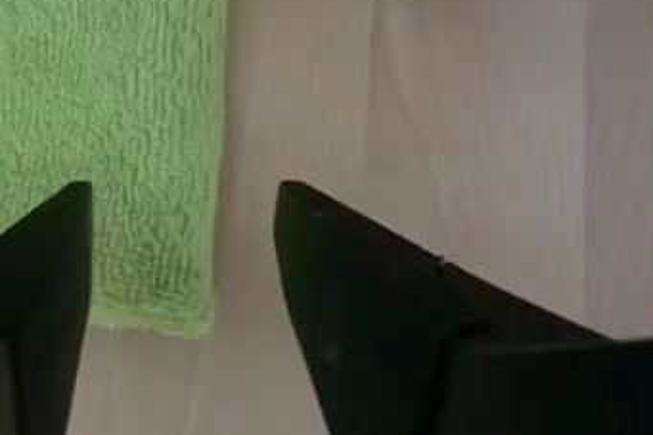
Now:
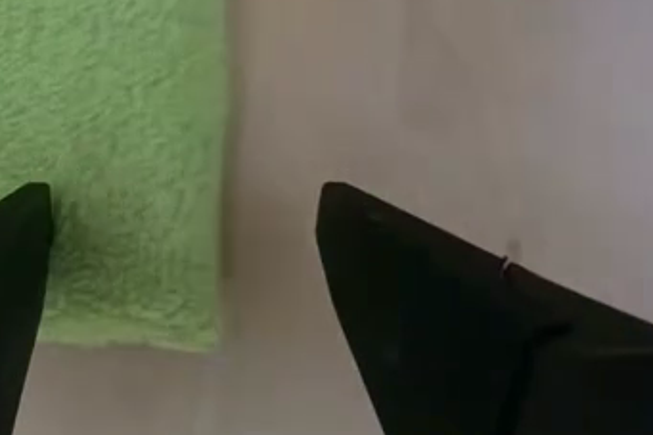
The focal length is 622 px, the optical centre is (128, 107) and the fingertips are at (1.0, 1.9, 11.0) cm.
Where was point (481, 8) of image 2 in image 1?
[434, 80]
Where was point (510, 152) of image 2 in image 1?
[457, 195]
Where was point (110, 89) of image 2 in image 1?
[133, 131]
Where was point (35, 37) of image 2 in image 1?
[77, 89]
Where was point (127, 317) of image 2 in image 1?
[140, 312]
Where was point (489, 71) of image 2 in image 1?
[440, 130]
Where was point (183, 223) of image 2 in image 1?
[186, 238]
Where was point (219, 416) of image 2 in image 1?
[207, 402]
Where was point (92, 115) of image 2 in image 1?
[119, 151]
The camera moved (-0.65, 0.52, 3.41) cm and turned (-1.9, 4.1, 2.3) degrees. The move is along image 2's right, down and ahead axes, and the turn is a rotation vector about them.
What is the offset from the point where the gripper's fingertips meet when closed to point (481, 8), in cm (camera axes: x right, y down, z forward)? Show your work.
Match in image 1: (434, 80)
Lens distortion: small
With the camera's turn undone = (434, 80) rotated by (1.9, -4.1, -2.3) degrees = (379, 49)
Shift in x = 379 − 481 = -102 px
Pixels from centre = 379 − 128 = 251 px
Depth = (focal length × move right − pixels from centre × move ahead) / shift = (622 × (-0.65) − 251 × 3.41) / (-102) = (-404.3 − 855.91) / (-102) = -1260.21 / (-102) = 12.4 cm
Right of the camera = (x − centre x) × depth / focal length = (481 − 128) × 12.4 / 622 = 7.0 cm
Down from the camera = (y − centre y) × depth / focal length = (8 − 107) × 12.4 / 622 = -2.0 cm
From the fingertips = (right, down, depth) − fingertips = (7.0, -2.0, 12.4) − (1.0, 1.9, 11.0) = (6.0, -3.9, 1.4) cm
Between the fingers? no
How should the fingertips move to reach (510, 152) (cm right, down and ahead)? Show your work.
Match in image 1: (457, 195)
Lens distortion: small
With the camera's turn undone = (457, 195) rotated by (1.9, -4.1, -2.3) degrees = (404, 160)
Shift in x = 404 − 510 = -106 px
Pixels from centre = 404 − 128 = 276 px
Depth = (focal length × move right − pixels from centre × move ahead) / shift = (622 × (-0.65) − 276 × 3.41) / (-106) = (-404.3 − 941.16) / (-106) = -1345.46 / (-106) = 12.7 cm
Right of the camera = (x − centre x) × depth / focal length = (510 − 128) × 12.7 / 622 = 7.8 cm
Down from the camera = (y − centre y) × depth / focal length = (152 − 107) × 12.7 / 622 = 0.9 cm
From the fingertips = (right, down, depth) − fingertips = (7.8, 0.9, 12.7) − (1.0, 1.9, 11.0) = (6.8, -1.0, 1.7) cm
Between the fingers? no
